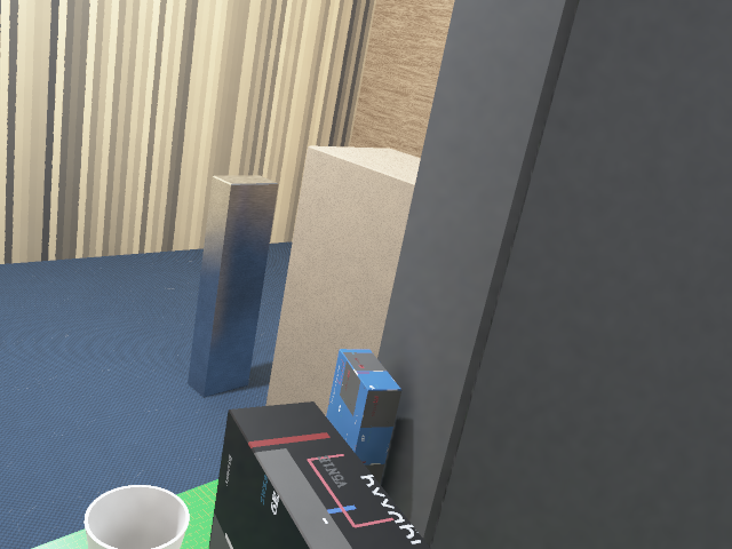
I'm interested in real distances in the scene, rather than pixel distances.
Operator: how far pixel column 723, row 110 from pixel column 174, row 479
Robot: Approx. 201.8 cm.
Operator: If I'm looking through this camera, how far away is pixel column 98, row 500?
Robot: Approx. 61.7 cm.
Operator: For this image, determine the depth of pixel column 174, row 479.
Robot: Approx. 216.6 cm.
Operator: 100 cm — is pixel column 566, row 297 closer than that to the camera?
Robot: Yes.
Operator: Give the 3D distance separating pixel column 229, row 446 and pixel column 358, row 351.
Robot: Approx. 38.9 cm.
Operator: Is pixel column 358, row 351 less than 58 cm out from the lens?
Robot: No.
Operator: Tell me how far into the scene pixel column 229, row 446 sits, measured from the camera.
Robot: Approx. 38.6 cm.
Operator: Pixel column 602, row 526 from pixel column 98, row 500, distance?
Robot: Approx. 45.2 cm.
